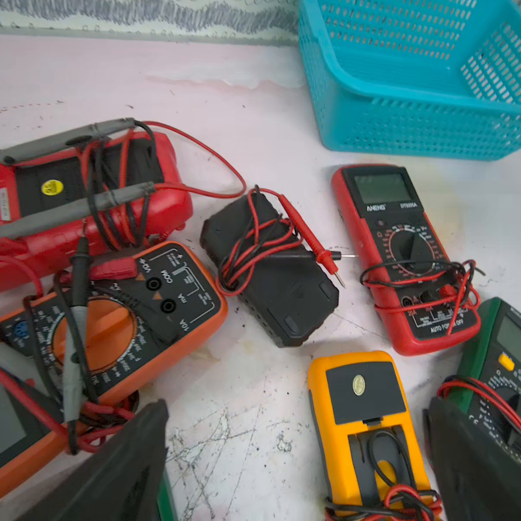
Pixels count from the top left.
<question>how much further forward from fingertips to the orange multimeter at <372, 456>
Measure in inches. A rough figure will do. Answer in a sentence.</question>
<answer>Along the tool axis, the orange multimeter at <372, 456> sits beyond the tool tip by 2in.</answer>
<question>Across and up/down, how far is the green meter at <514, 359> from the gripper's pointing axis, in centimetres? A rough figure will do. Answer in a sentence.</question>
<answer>Aligning the claw with the green meter at <514, 359> in gripper coordinates takes 20cm right and 11cm down.</answer>
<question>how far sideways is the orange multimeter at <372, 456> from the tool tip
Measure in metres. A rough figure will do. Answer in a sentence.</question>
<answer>Measured sideways from the fingers, the position of the orange multimeter at <372, 456> is 0.05m right.</answer>
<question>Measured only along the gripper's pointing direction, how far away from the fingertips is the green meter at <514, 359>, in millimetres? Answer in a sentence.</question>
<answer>The fingertips would come level with the green meter at <514, 359> after a forward move of 135mm.</answer>
